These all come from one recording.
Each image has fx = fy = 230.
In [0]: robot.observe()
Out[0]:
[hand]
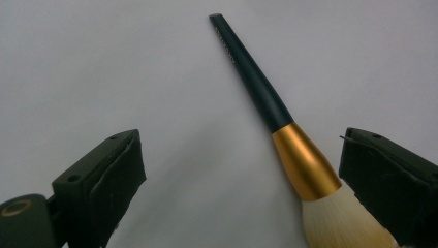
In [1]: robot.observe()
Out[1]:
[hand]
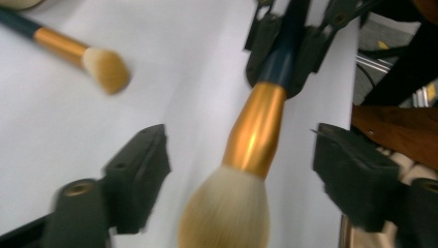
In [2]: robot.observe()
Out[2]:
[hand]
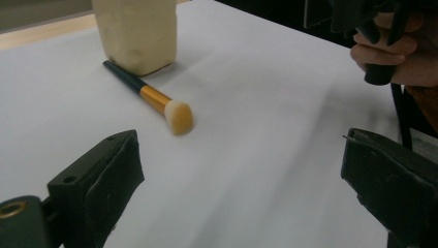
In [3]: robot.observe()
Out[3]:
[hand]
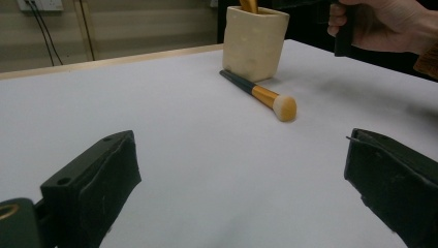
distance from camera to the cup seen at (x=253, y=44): 34.2 cm
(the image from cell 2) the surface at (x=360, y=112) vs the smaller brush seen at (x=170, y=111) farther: the surface at (x=360, y=112)
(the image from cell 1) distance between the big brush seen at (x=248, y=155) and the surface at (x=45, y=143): 15.5 cm
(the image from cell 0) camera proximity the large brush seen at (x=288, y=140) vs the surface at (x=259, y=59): the large brush seen at (x=288, y=140)
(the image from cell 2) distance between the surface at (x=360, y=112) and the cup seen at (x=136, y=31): 31.6 cm
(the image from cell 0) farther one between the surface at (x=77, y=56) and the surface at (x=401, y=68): the surface at (x=401, y=68)
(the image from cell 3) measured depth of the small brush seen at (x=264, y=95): 32.3 cm
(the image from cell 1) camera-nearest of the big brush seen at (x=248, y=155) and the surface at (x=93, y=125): the big brush seen at (x=248, y=155)
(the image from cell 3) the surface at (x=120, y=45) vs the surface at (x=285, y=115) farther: the surface at (x=120, y=45)
